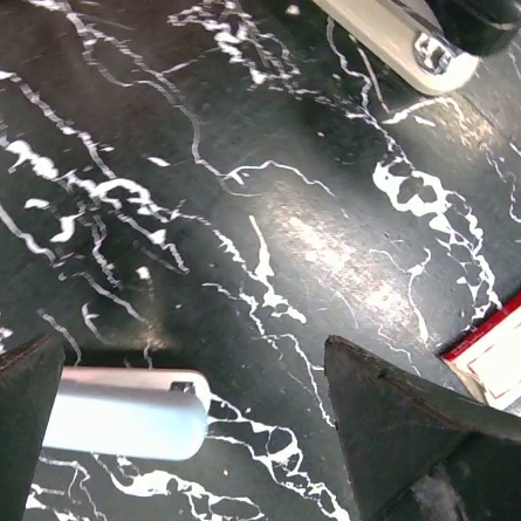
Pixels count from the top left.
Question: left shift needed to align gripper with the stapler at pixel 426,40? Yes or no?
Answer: no

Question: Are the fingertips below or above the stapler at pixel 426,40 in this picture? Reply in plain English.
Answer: The fingertips appear below the stapler at pixel 426,40 in the picture.

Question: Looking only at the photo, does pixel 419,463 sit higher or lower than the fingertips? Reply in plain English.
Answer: In the photo, pixel 419,463 appears lower than the fingertips.

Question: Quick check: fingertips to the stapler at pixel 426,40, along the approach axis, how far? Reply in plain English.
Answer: The forward distance from the fingertips along the gripper's axis to the stapler at pixel 426,40 is 163mm.

